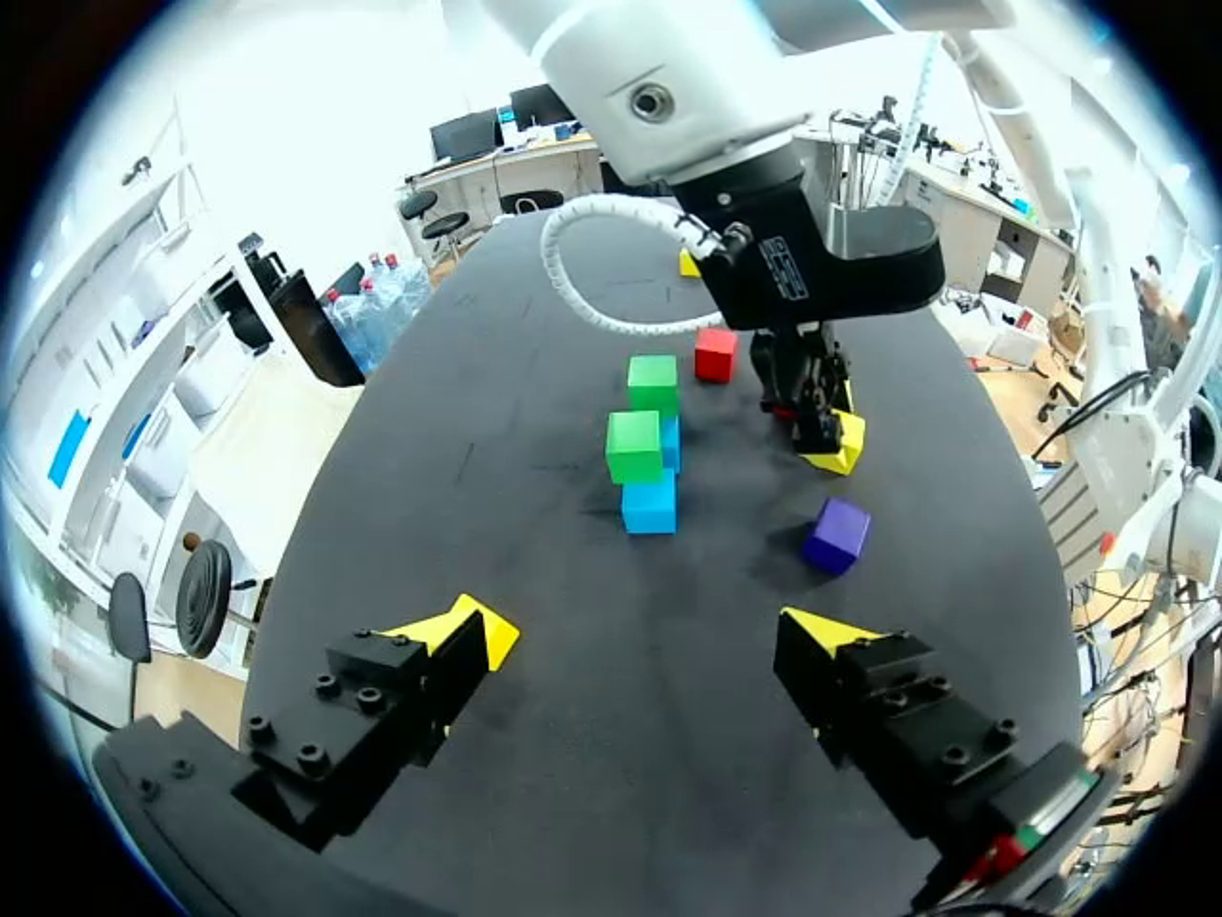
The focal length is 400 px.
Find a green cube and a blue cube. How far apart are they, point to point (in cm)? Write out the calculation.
Green cube: at (634, 430), depth ≈ 22.3 cm
Blue cube: at (646, 505), depth ≈ 22.8 cm
Difference across the image ≈ 4.2 cm
Depth difference = 22.8 - 22.3 = 0.5 cm
Straight-line distance = sqrt(difference across the image^2 + depth difference^2) = sqrt(4.2^2 + 0.5^2) = 4.2 cm
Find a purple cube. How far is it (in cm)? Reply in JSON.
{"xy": [833, 545], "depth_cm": 19.9}
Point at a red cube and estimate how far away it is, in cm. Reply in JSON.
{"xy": [715, 342], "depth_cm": 31.0}
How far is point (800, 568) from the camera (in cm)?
22.4
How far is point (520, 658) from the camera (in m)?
0.210
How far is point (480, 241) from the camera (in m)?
0.627
